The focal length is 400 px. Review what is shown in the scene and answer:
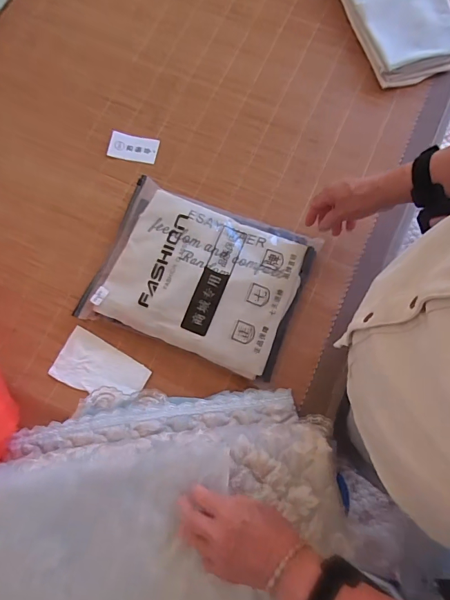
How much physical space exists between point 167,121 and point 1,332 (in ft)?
1.63

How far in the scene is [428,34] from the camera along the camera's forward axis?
783mm

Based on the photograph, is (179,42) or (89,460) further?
(179,42)

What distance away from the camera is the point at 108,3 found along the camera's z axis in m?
0.86

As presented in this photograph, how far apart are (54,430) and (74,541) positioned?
16.4 centimetres

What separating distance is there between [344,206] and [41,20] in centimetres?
80.1

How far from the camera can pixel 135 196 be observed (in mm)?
724

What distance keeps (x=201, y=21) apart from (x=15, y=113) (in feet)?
1.45

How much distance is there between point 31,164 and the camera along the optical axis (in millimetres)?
757

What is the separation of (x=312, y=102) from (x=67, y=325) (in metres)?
0.61

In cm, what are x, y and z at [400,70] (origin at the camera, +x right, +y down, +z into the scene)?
(33.8, -44.2, 77.0)

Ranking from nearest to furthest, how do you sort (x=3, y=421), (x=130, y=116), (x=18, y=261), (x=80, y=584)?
(x=80, y=584)
(x=3, y=421)
(x=18, y=261)
(x=130, y=116)

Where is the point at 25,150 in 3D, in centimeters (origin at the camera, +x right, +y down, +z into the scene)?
(-38.4, -28.9, 76.9)

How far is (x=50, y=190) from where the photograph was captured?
74.0 cm

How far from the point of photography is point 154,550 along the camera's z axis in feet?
1.57

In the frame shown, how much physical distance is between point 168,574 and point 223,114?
75.1 cm

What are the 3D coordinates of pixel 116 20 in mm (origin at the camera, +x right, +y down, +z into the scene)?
(-232, -598, 854)

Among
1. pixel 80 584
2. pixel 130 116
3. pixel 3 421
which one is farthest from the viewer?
pixel 130 116

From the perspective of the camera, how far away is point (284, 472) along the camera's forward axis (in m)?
0.51

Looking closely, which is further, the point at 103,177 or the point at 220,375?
the point at 103,177

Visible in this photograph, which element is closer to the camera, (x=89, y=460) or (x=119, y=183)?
(x=89, y=460)

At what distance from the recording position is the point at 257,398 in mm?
602

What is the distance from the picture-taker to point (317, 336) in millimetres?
654
